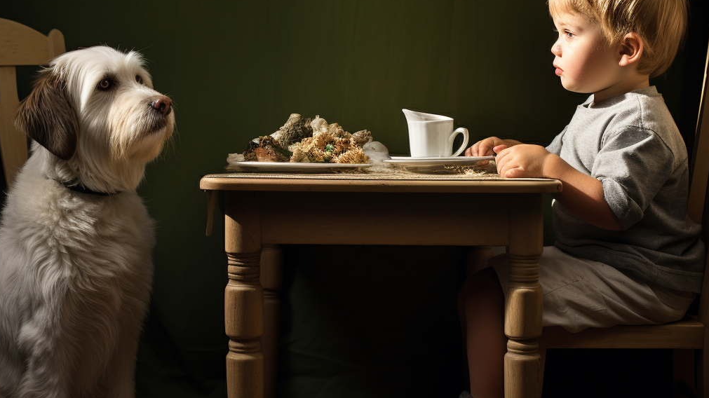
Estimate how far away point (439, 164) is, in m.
1.374
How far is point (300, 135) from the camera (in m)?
1.530
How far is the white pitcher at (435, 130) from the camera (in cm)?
151.7
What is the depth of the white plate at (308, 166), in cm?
129.2
